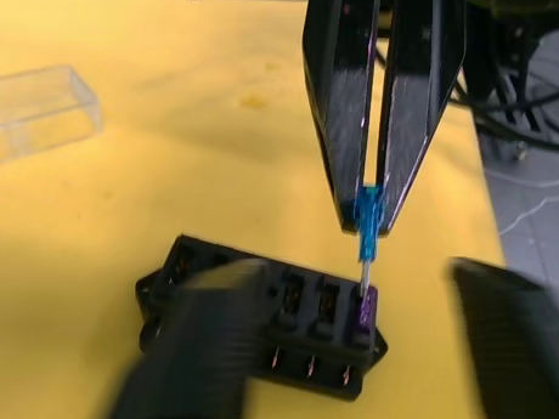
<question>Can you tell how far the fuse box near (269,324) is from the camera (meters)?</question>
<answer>0.180 meters</answer>
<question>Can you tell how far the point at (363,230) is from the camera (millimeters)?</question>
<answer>99 millimeters</answer>
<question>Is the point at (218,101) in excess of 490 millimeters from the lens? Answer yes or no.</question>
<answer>no</answer>
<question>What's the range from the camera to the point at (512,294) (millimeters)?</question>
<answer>72 millimeters</answer>
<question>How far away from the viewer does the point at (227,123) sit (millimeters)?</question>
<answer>290 millimeters</answer>
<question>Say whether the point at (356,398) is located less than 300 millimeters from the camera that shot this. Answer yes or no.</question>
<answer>yes</answer>
